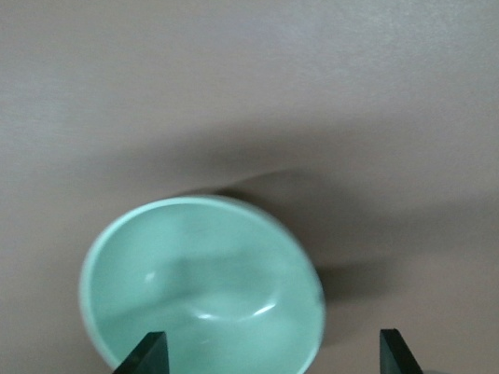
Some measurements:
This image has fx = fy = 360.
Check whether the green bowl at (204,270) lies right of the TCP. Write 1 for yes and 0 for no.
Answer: 0
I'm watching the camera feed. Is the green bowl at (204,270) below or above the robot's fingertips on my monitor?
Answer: Above.
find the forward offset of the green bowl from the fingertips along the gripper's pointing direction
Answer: Around 8.4 centimeters.
